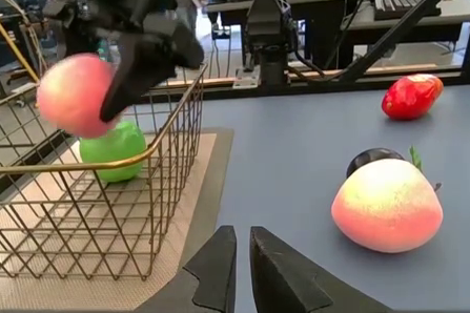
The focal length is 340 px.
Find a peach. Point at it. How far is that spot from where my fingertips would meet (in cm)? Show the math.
Where the fingertips would meet: pixel (242, 247), depth: about 11.0 cm
Peach: pixel (387, 208), depth: about 26.2 cm
Forward = object depth - fingertip depth = 26.2 - 11.0 = 15.2 cm
Right of the fingertips: about 12.6 cm
Down from the fingertips: about -0.3 cm
Distance = sqrt(forward^2 + right^2 + down^2) = sqrt(15.2^2 + 12.6^2 + (-0.3)^2) = 19.7 cm
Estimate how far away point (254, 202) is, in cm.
38.5
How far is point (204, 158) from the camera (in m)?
0.491
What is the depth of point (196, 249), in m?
0.328
